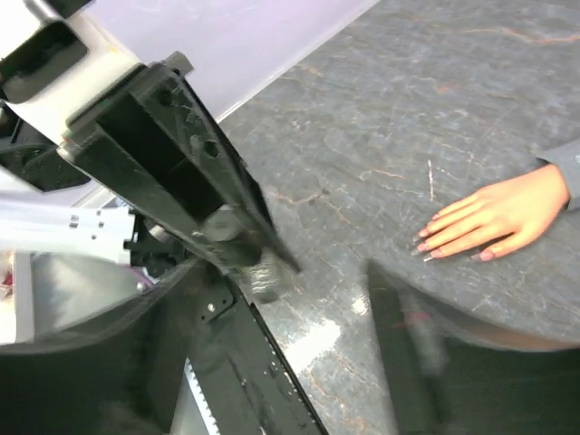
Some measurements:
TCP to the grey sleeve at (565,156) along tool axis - 243 millimetres
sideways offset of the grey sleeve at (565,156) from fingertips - right by 333 millimetres
